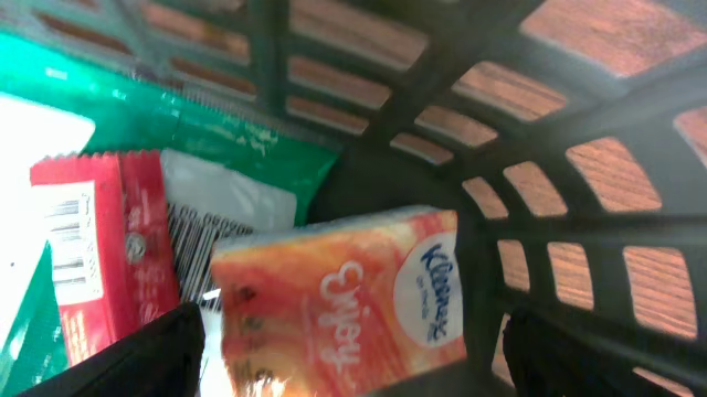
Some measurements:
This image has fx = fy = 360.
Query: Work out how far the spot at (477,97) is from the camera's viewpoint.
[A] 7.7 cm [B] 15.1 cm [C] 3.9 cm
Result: A
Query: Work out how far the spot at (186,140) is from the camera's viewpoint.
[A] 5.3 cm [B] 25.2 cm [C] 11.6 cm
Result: C
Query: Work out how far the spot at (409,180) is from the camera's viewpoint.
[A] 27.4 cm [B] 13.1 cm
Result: B
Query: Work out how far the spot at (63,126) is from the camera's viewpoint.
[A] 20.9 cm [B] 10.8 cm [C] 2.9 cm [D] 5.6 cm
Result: B
